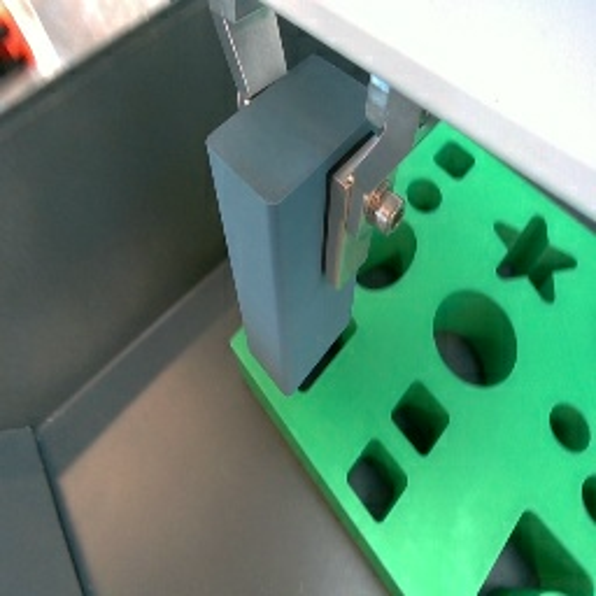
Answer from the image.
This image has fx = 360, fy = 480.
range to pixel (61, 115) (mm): 212
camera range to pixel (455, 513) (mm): 198
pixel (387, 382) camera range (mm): 226
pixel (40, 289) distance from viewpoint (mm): 240
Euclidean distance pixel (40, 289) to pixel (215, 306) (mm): 124
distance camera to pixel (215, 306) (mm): 308
